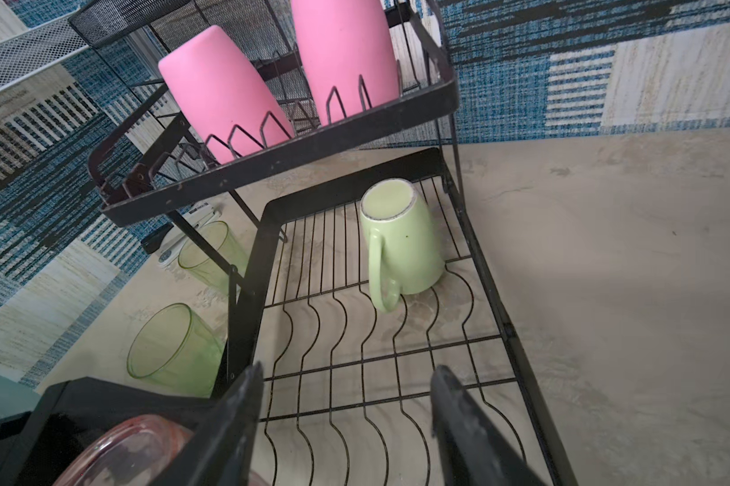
| the green mug tip-to-tip length | 12.1 cm |
| 3D dist the pink cup at (222, 94) to the green mug at (407, 263) | 22.4 cm |
